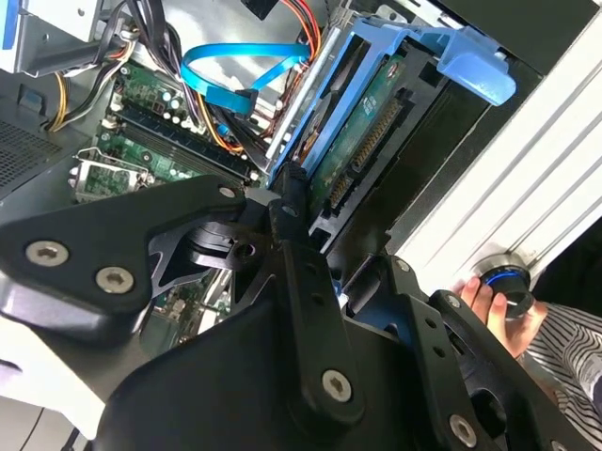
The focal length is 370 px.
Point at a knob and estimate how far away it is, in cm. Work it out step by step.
Pixel: (502, 272)
Edge pixels: (490, 256), (529, 307)
Apparent size = sqrt((529 - 490)**2 + (307 - 256)**2) = 64 px
True size ~ 7.3 cm
Distance = focal length * true size / apparent size = 370 * 7.3 / 64 = 42.2 cm
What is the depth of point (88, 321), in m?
0.061
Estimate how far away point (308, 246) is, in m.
0.106
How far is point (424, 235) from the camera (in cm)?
45.1
